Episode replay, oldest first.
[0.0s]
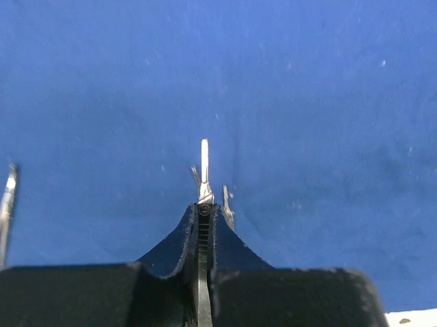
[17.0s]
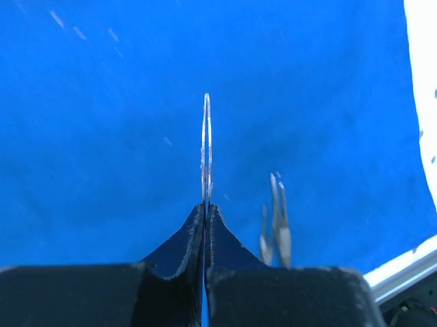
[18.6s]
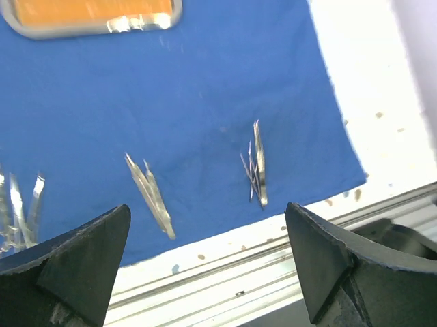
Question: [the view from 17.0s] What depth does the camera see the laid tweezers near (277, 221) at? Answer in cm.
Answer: 25.9

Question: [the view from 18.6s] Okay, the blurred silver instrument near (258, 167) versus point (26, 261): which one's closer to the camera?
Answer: point (26, 261)

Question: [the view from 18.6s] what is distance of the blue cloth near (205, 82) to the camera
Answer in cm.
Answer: 44.2

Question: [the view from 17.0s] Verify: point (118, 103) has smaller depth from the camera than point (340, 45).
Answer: yes

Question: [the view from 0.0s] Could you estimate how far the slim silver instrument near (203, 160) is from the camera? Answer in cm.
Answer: 18.7

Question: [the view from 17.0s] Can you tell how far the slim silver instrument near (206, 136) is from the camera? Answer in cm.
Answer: 22.1

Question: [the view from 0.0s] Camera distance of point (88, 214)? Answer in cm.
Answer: 18.8

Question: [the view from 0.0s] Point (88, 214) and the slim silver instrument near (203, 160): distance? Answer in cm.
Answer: 9.0

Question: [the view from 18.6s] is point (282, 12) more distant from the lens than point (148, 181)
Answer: yes

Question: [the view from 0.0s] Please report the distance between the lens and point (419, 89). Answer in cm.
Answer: 19.7

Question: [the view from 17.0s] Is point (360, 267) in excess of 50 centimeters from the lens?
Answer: no

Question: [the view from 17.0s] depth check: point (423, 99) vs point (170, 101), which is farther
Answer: point (423, 99)

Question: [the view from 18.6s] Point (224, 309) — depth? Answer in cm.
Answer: 41.2

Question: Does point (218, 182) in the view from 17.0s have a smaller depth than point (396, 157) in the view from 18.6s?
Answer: yes

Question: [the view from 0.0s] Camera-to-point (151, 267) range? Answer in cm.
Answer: 6.9

